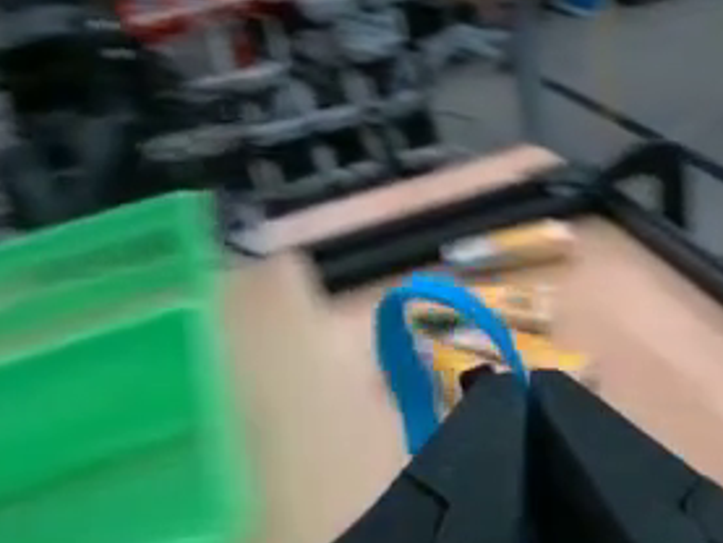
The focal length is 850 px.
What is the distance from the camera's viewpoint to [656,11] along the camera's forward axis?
403.1 cm

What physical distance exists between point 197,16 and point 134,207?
1.83 metres

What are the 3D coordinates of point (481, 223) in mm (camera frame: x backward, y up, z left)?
(-695, 40, -101)

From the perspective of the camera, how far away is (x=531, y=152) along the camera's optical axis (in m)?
0.82

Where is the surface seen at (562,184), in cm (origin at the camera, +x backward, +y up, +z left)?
(-71.5, 7.6, -17.5)

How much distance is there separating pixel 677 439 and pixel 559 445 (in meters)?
0.41

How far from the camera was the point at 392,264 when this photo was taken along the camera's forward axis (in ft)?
2.22

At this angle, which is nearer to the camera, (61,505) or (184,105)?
(61,505)

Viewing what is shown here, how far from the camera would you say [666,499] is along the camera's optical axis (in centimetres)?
6.8

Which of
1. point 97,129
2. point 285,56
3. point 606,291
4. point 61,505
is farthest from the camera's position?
point 285,56

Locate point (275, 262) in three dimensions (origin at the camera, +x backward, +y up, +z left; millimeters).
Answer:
(-426, 5, 42)

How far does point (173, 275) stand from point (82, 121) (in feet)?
0.44

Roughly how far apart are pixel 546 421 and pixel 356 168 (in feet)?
7.26

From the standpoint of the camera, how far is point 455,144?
2.89 meters

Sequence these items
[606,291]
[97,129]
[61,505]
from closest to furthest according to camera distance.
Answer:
[61,505]
[97,129]
[606,291]

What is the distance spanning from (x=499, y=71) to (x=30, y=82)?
3268 millimetres

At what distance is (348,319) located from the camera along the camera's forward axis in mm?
636

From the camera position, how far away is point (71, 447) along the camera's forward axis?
290mm

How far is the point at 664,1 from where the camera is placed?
415.9 cm

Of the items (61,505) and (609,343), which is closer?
(61,505)

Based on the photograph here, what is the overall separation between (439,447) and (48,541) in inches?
9.31

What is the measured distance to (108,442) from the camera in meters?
0.29

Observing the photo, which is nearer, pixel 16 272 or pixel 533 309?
pixel 16 272
